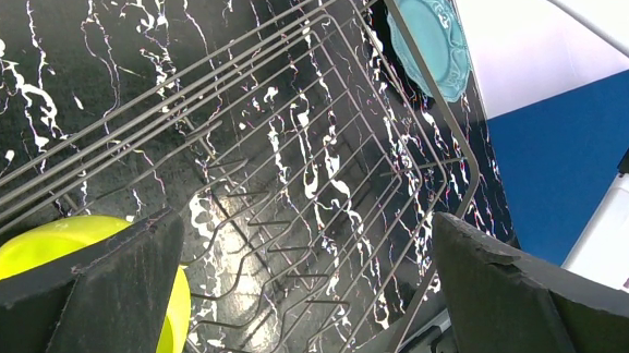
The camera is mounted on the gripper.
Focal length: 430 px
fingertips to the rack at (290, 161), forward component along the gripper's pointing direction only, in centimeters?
20.6 cm.
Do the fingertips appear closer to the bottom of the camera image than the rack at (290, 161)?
Yes.
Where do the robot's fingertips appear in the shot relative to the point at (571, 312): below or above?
The robot's fingertips appear above the point at (571, 312) in the shot.
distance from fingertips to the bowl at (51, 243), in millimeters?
143 mm.
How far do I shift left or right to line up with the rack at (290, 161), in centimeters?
2.4 cm to the left to line up with the rack at (290, 161).
